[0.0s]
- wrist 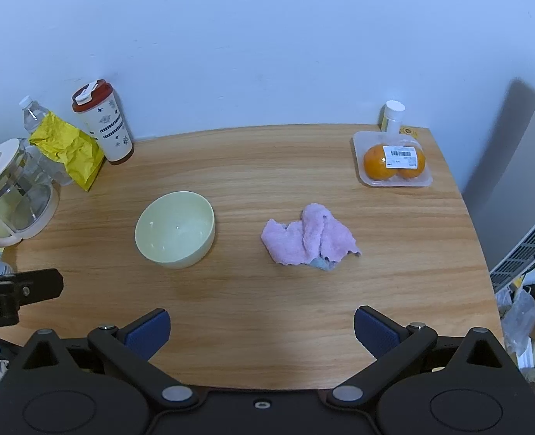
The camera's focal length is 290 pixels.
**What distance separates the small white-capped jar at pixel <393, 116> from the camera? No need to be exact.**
About 0.50 m.

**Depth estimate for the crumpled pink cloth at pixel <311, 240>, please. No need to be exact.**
About 0.37 m.

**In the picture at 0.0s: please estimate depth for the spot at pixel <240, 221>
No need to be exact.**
About 0.45 m.

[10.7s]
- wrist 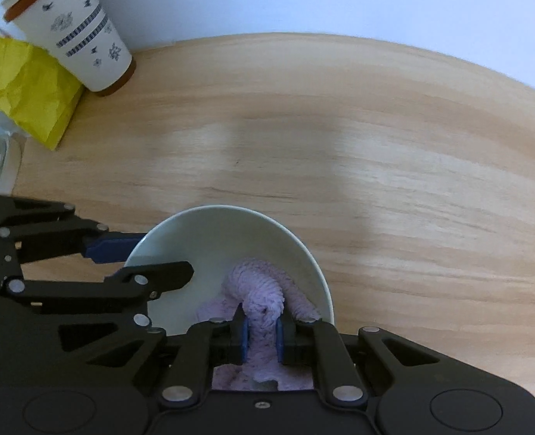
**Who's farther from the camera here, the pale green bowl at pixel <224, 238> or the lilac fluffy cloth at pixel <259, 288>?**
The pale green bowl.

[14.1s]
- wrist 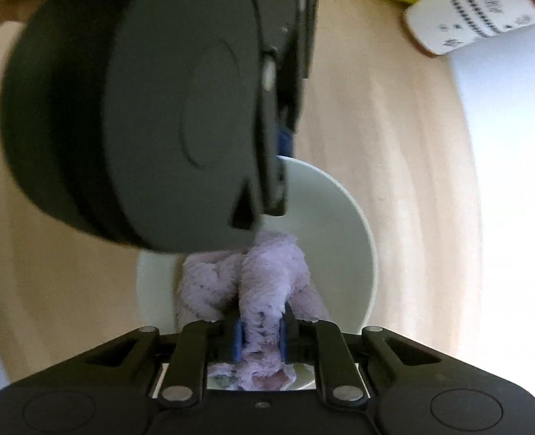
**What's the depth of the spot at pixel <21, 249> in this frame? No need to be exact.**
About 0.16 m.

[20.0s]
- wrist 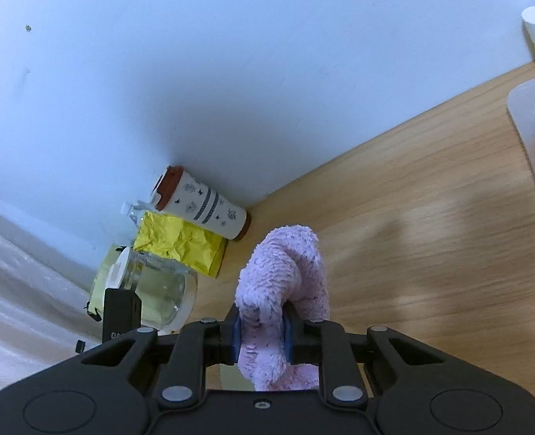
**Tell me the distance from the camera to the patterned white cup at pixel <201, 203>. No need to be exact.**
About 0.49 m.

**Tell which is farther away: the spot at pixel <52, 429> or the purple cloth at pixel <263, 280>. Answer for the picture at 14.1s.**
The purple cloth at pixel <263, 280>.

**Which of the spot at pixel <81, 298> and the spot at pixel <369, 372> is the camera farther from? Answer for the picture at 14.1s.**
The spot at pixel <81, 298>.

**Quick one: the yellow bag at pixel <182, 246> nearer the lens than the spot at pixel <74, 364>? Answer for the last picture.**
No.

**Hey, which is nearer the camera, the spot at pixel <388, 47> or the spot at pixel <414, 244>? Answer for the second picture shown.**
The spot at pixel <414, 244>.

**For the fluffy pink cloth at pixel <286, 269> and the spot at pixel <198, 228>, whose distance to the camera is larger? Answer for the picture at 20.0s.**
The spot at pixel <198, 228>.

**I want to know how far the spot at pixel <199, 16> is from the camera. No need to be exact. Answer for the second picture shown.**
About 0.25 m.

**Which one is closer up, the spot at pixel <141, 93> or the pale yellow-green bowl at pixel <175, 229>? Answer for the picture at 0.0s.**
The pale yellow-green bowl at pixel <175, 229>.

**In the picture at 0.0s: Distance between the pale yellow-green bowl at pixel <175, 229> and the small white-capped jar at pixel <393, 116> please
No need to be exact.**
About 0.44 m.

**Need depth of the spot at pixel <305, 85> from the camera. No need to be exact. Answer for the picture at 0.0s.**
About 0.51 m.

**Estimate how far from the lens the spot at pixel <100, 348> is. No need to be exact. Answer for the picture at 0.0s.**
About 0.07 m.

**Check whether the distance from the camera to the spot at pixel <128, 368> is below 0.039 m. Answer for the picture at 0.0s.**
No.

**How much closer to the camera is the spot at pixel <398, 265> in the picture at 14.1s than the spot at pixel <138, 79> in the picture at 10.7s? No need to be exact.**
0.04 m.

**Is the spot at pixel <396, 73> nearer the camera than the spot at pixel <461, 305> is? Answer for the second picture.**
No.

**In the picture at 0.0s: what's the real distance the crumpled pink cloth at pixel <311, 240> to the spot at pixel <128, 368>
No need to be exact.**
About 0.33 m.

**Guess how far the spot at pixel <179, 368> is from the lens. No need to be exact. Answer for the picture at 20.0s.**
About 0.06 m.

